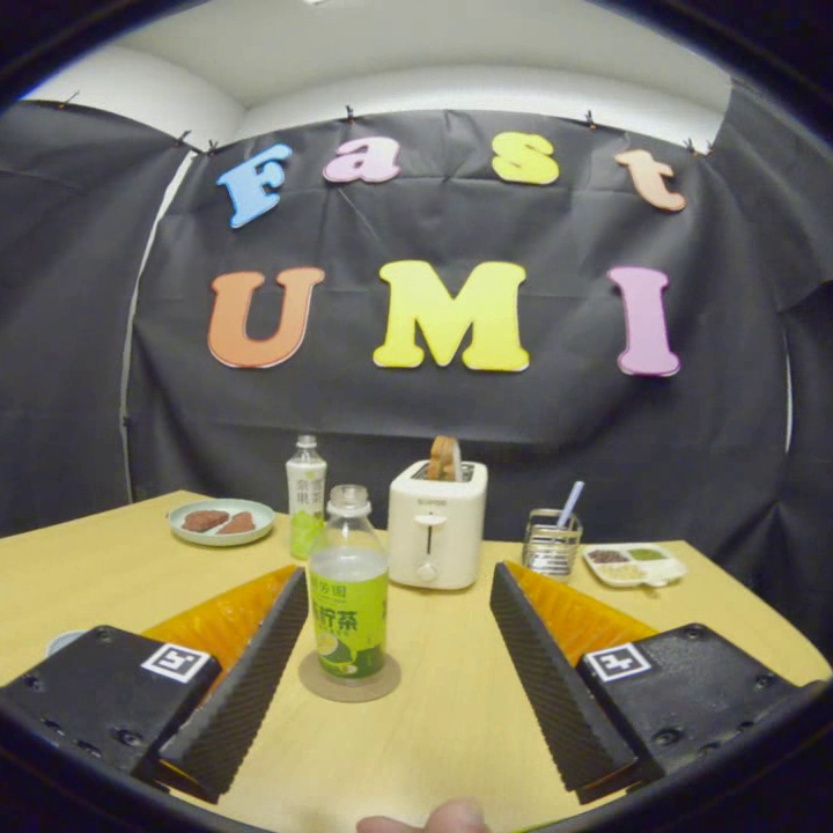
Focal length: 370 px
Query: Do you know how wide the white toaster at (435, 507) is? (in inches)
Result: around 4.9in
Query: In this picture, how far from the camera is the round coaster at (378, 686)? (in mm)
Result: around 245mm
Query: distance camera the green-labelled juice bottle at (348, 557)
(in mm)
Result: around 242mm
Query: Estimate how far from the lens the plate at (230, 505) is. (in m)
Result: around 0.680m
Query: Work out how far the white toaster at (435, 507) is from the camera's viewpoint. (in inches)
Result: around 18.1in
